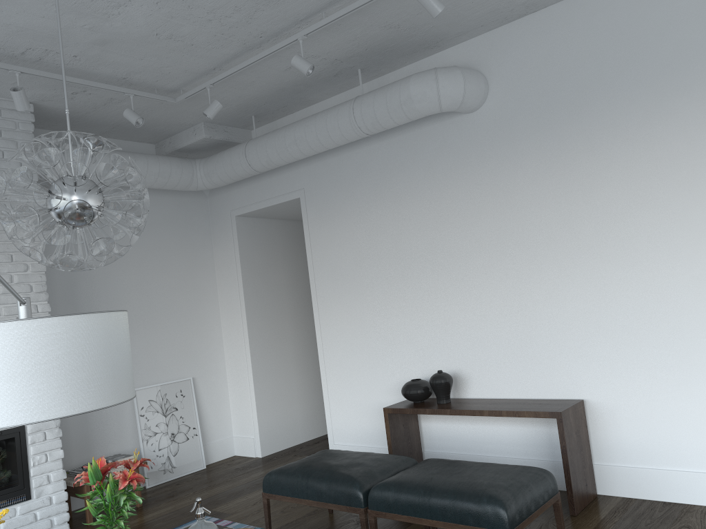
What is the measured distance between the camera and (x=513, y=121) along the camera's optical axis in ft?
14.0

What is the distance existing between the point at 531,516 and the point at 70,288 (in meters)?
4.16

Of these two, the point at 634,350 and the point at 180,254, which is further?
the point at 180,254

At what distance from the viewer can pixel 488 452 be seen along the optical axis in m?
4.47

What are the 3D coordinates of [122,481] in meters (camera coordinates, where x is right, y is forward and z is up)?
(-0.86, 2.27, -0.81)

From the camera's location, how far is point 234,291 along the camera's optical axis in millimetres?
6269

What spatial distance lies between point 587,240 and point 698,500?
65.6 inches

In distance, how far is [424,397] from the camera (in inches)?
178

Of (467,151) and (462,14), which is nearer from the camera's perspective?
(462,14)

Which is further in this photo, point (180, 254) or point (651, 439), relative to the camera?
point (180, 254)

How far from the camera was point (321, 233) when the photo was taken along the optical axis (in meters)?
5.47

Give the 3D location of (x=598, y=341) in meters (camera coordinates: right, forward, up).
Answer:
(1.58, 3.93, -0.50)

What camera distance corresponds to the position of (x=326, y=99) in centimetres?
538

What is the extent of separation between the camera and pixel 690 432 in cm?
361

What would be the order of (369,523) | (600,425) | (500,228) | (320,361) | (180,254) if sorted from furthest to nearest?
1. (180,254)
2. (320,361)
3. (500,228)
4. (600,425)
5. (369,523)

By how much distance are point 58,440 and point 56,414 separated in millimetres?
3747

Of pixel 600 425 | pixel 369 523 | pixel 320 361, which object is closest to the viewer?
pixel 369 523

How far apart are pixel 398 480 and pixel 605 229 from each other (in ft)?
6.70

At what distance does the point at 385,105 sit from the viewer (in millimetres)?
4427

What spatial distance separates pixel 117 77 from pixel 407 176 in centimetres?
227

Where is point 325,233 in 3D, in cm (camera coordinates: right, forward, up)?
(-24, 543, 28)

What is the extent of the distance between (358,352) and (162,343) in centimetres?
198

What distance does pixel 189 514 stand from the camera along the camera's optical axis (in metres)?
4.55
